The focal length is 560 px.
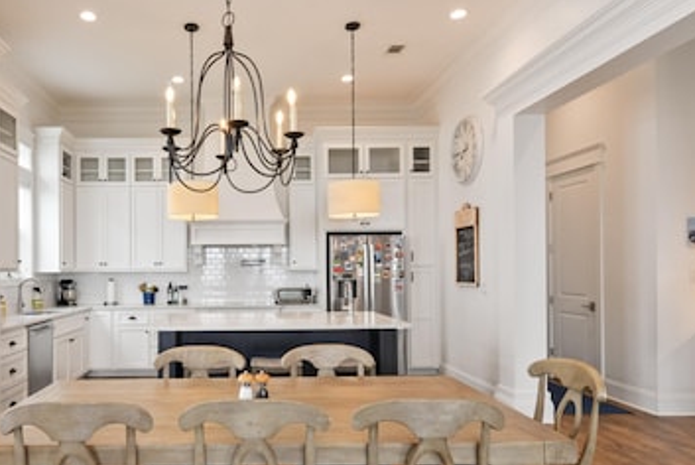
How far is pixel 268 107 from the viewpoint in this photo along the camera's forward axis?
22.4ft

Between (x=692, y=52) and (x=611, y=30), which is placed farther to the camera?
(x=692, y=52)

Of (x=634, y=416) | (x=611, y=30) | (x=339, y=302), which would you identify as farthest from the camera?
(x=339, y=302)

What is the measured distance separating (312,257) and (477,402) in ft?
16.2

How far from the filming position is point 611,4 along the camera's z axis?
367cm

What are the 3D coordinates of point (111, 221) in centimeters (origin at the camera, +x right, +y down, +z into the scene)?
(-281, -13, 633)

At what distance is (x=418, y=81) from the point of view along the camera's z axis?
21.9 ft

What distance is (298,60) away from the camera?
5.69m

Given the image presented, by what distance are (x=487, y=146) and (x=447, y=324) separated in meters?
2.07

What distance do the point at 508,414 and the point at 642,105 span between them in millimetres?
4072

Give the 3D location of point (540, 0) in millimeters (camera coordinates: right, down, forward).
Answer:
(1357, -1676, 4578)

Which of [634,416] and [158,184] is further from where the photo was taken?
[158,184]

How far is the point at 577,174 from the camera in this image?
21.3 feet

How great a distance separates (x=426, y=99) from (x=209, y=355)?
5064mm

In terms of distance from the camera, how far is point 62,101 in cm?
649

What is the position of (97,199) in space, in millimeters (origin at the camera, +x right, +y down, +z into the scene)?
(-2965, -388, 6310)

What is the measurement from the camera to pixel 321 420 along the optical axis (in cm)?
166

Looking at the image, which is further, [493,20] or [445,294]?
[445,294]

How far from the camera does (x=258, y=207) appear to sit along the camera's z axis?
6.35m

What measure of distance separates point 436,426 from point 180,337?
268 cm

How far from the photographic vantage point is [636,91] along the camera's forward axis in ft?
18.3

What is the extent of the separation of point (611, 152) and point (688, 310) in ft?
5.27

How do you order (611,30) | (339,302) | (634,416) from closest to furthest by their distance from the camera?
(611,30)
(634,416)
(339,302)
